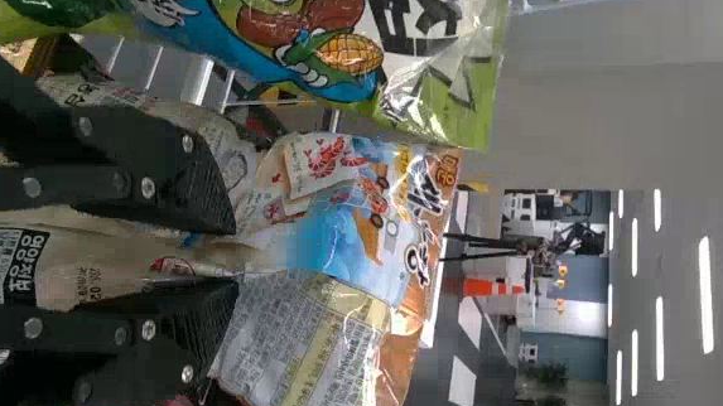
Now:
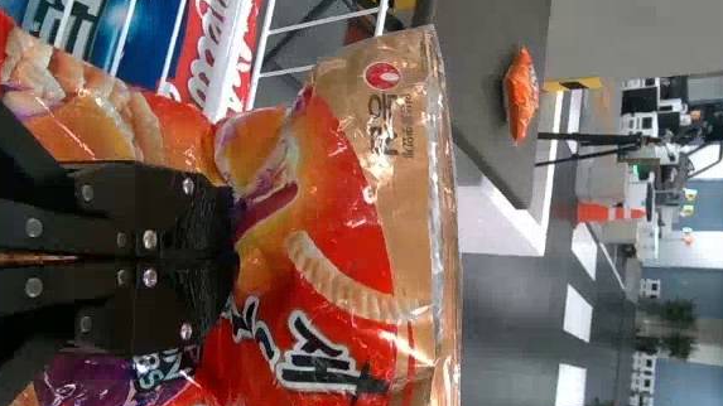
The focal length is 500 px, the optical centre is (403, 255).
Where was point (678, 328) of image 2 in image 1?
[552, 391]
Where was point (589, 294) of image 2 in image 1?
[474, 363]
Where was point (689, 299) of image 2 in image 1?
[562, 363]
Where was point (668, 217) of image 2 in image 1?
[543, 287]
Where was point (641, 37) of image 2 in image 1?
[522, 155]
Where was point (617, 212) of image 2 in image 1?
[500, 288]
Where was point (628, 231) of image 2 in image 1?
[510, 303]
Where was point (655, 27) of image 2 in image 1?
[534, 149]
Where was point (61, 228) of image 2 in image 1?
on the gripper
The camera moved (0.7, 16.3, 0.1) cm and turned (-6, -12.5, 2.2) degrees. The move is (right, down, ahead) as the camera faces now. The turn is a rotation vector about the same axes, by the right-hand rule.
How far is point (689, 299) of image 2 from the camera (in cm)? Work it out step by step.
Match in image 1: (562, 363)
Lens distortion: small
With the camera's turn undone = (562, 363) rotated by (6, 12.5, -2.2) degrees = (693, 308)
Shift in y = 308 − 299 = 9 px, too small to triangulate
Estimated depth ≈ 725.2 cm
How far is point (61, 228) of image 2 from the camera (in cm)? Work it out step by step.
Match in image 1: it moves with the camera, so can't triangulate
Estimated depth ≈ 10.6 cm
